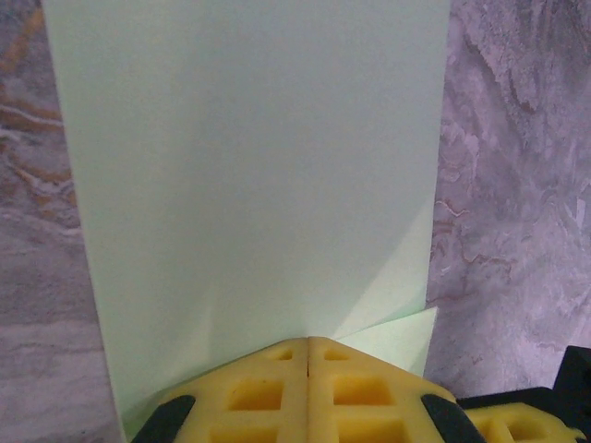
(1) Tell me the distance from the viewpoint to the sheet at pixel (249, 165). Roughly is fine.
Solution: 7 cm
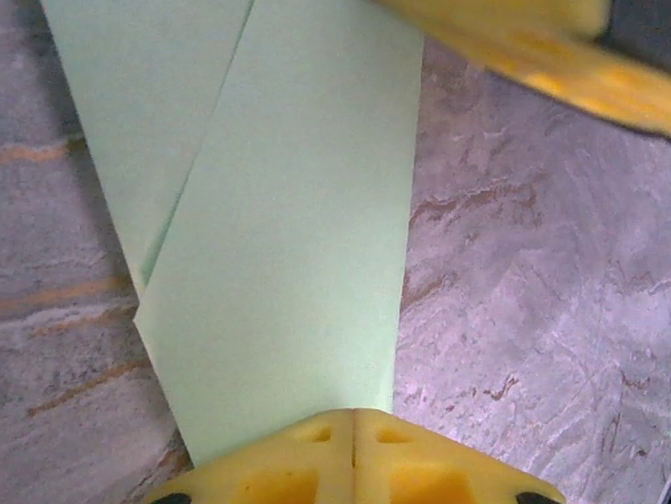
(2) Tell me the distance from the viewpoint to the light-green paper at pixel (284, 256). Roughly is fine.
Solution: 8 cm
